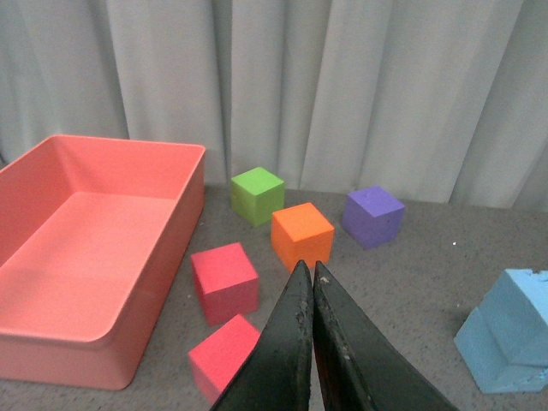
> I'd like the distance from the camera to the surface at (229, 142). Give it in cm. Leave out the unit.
60.3
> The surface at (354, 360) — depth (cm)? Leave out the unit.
6.3
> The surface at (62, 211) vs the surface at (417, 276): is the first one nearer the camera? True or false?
false
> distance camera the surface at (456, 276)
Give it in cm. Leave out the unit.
46.5
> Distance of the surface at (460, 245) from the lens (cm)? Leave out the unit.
51.9
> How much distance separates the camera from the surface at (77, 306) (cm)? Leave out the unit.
39.3
